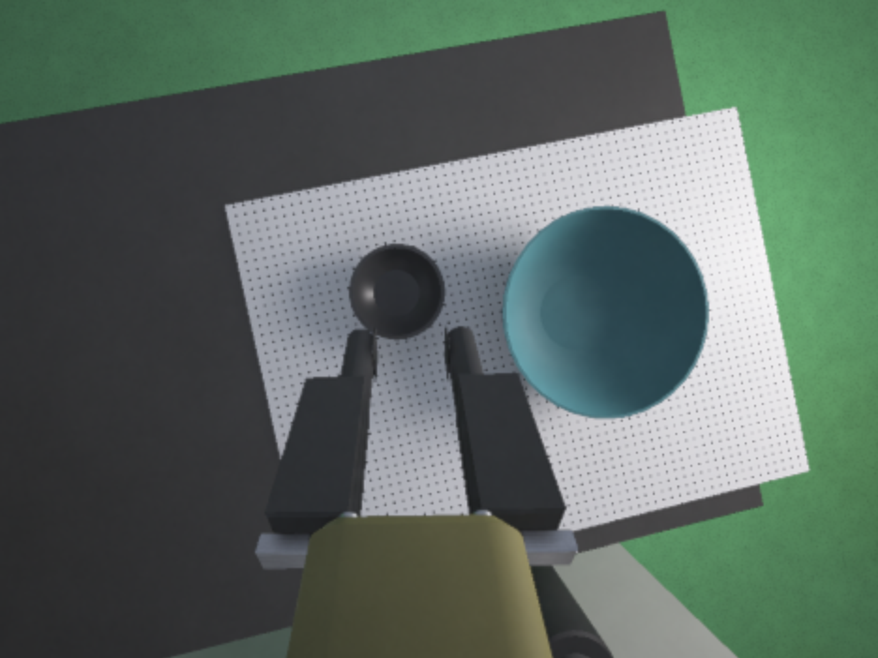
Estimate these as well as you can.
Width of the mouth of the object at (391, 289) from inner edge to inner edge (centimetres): 8.2 cm
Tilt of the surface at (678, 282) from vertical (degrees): 27 deg
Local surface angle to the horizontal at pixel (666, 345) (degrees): 56 deg
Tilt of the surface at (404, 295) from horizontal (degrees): 0 deg
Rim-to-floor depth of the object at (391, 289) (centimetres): 2.5 cm
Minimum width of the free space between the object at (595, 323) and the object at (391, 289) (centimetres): 5.3 cm
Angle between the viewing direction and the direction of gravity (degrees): 9 deg
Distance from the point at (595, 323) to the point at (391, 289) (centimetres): 21.4 cm
